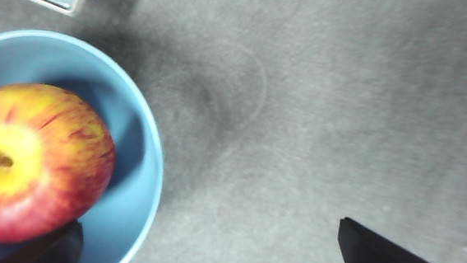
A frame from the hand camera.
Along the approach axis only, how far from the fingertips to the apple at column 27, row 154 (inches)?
1.5 in
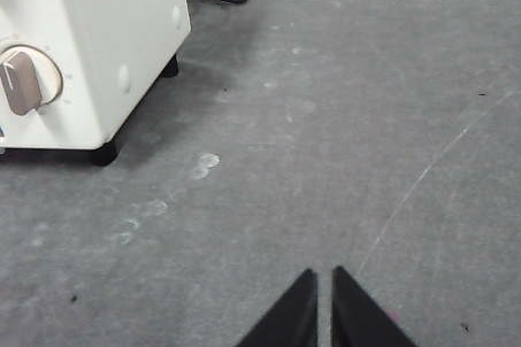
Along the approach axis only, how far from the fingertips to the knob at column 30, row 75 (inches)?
7.3 in
